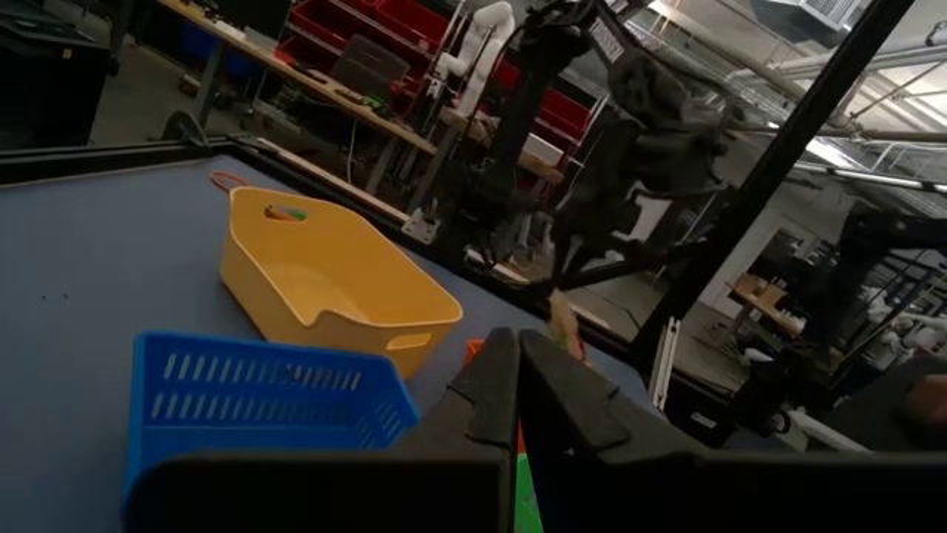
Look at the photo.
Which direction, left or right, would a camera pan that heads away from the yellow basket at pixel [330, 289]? right
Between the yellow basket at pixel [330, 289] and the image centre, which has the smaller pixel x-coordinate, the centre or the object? the object
